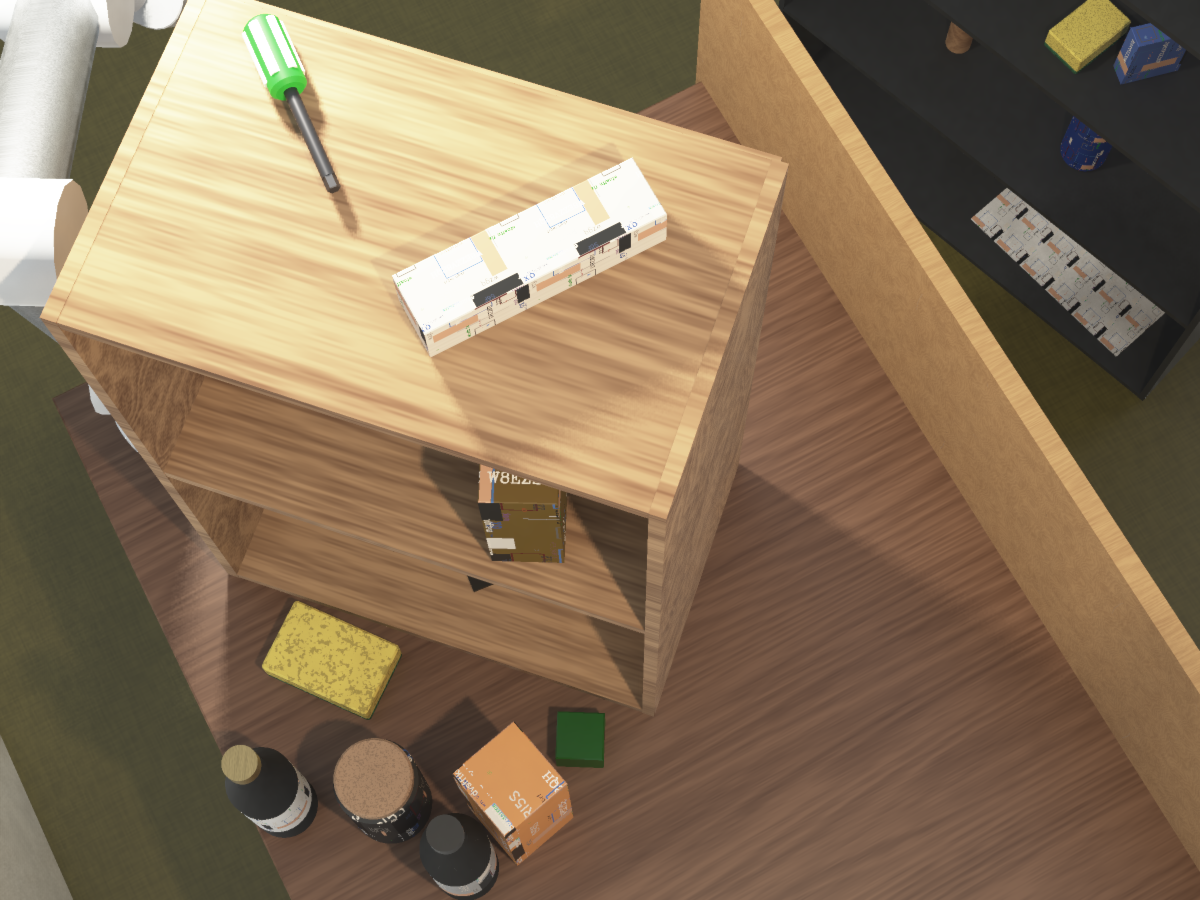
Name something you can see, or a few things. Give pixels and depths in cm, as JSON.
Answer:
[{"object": "bottle", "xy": [269, 790], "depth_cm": 166.7}, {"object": "box", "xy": [515, 793], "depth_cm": 163.5}]

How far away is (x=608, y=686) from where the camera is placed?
185.1cm

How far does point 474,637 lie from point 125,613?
1041mm

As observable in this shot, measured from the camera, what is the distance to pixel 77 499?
280.7cm

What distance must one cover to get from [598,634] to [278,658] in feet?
0.993

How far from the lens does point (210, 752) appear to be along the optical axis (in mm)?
2687

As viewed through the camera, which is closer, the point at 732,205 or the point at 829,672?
the point at 732,205

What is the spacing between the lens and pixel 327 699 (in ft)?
6.046

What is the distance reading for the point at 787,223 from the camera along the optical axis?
201.7 centimetres

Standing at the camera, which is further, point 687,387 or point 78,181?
point 78,181

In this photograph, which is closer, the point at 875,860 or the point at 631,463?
the point at 631,463

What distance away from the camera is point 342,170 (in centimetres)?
132.7

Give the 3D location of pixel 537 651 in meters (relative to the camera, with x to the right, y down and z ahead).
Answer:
(-0.059, 0.192, 1.863)

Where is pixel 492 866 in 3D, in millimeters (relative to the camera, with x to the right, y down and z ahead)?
(-95, 369, 1735)

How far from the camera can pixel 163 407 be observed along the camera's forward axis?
1545 mm

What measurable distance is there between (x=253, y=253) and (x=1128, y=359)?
1.833 metres

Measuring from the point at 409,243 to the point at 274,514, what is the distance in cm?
66.2

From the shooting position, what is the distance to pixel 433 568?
189.1 centimetres
